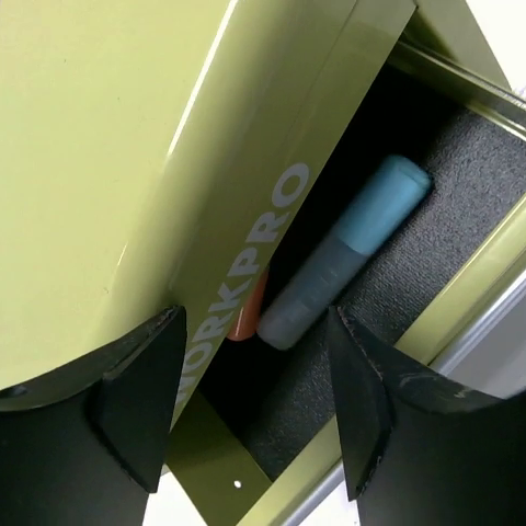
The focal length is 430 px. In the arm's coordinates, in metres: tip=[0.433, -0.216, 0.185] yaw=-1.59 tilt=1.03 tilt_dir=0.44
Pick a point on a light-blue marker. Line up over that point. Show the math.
Light-blue marker: pixel (350, 258)
Going straight down, the gripper lands at: (361, 298)
Error right in the image ≈ 0.002 m
Error up in the image ≈ 0.020 m
Image right, in the arm's axes = (cos(yaw), sin(yaw)) = (cos(-1.59), sin(-1.59)) = (-0.019, -1.000)
Image up, in the arm's axes = (-sin(yaw), cos(yaw)) = (1.000, -0.019)
Move = error right × image right + error up × image up = 0.002 × (-0.019, -1.000) + 0.020 × (1.000, -0.019) = (0.020, -0.002) m
Target = tip + move = (0.433, -0.216) + (0.020, -0.002) = (0.453, -0.218) m
Length of the move = √(0.020² + (-0.002)²) = 0.02010 m
Lined up to begin with (within 0.02 m)? 0.02010 ≥ 0.02, so no
